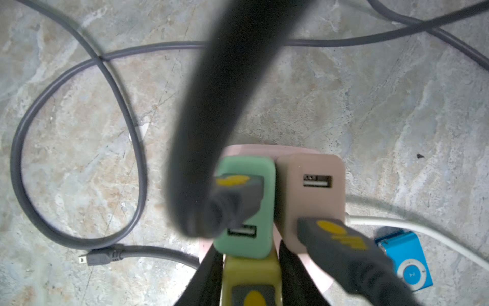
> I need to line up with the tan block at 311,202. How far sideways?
Right 2.6 cm.
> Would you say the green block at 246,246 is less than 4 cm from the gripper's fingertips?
Yes.
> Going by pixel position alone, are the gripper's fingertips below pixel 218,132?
Yes.
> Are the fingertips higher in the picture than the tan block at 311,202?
No.
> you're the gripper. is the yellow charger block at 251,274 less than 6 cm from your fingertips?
Yes.
